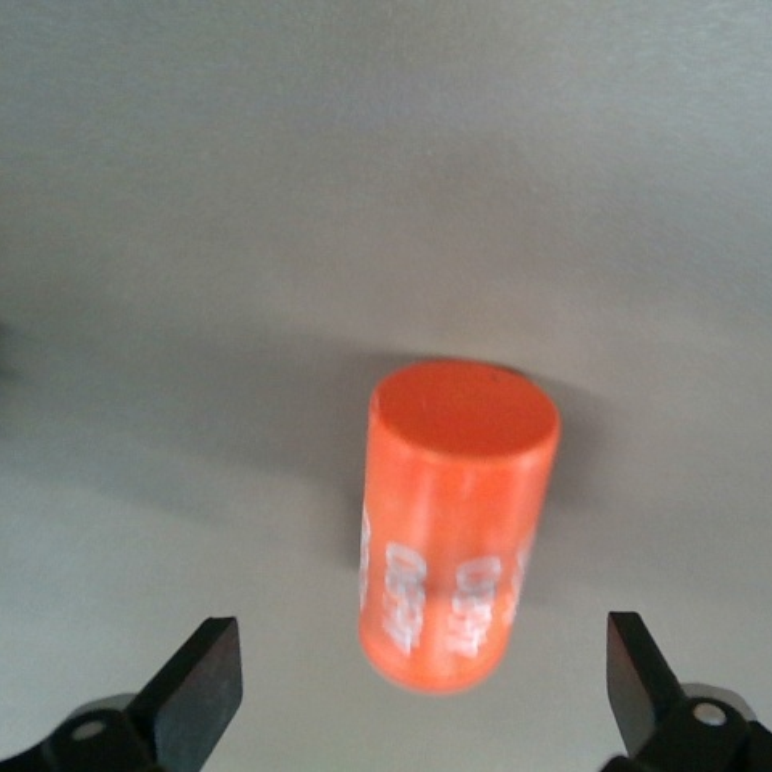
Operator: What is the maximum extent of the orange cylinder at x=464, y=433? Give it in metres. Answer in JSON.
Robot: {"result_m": 0.09}
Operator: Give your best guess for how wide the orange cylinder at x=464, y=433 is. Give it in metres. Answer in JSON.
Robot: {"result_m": 0.04}
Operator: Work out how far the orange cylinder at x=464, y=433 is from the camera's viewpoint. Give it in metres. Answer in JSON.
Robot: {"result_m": 0.14}
